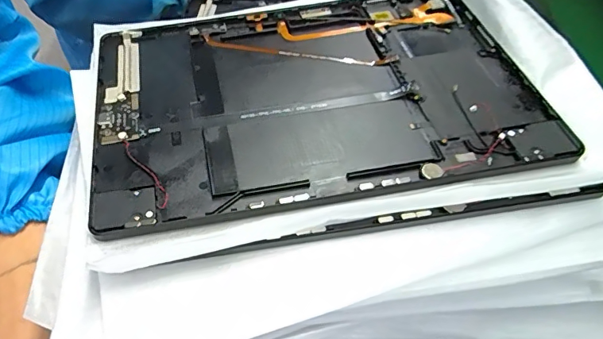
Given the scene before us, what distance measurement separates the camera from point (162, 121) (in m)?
0.24

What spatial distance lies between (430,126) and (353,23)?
0.309ft

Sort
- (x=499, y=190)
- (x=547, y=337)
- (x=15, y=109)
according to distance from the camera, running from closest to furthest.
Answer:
(x=499, y=190)
(x=547, y=337)
(x=15, y=109)

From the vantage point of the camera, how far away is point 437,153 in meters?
0.23

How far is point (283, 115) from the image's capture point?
248mm

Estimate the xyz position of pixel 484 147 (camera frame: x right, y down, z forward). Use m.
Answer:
(0.089, -0.011, 0.237)

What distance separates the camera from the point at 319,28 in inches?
11.65

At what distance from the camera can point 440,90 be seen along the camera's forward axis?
0.26 metres

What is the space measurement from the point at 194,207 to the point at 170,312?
0.05m

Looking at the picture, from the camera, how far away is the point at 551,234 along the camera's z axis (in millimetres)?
224

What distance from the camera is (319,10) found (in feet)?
0.99

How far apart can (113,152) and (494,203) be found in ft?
0.61

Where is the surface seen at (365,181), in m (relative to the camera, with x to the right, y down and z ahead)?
(0.029, 0.006, 0.219)

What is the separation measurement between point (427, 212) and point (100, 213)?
0.15 m

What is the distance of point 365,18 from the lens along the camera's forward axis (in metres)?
0.30

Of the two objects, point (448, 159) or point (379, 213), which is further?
point (448, 159)

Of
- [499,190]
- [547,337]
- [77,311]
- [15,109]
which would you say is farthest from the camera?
[15,109]

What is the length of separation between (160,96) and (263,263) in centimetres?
11.6

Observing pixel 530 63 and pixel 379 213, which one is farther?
pixel 530 63

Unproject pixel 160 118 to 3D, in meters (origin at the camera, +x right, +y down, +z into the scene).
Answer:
(-0.078, -0.028, 0.243)

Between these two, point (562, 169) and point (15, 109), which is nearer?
point (562, 169)

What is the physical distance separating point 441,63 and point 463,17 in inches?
1.87

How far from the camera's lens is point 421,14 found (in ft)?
0.99
